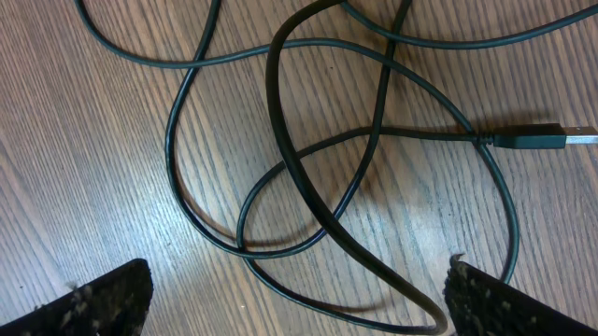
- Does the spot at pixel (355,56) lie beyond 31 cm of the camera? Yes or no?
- no
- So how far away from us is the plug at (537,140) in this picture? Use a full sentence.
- The plug at (537,140) appears at a camera distance of 15.6 cm.
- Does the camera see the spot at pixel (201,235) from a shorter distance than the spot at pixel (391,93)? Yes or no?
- no
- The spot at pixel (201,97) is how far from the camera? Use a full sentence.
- The spot at pixel (201,97) has a depth from the camera of 19.9 cm.
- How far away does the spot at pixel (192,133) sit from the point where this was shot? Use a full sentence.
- The spot at pixel (192,133) appears at a camera distance of 20.4 cm.
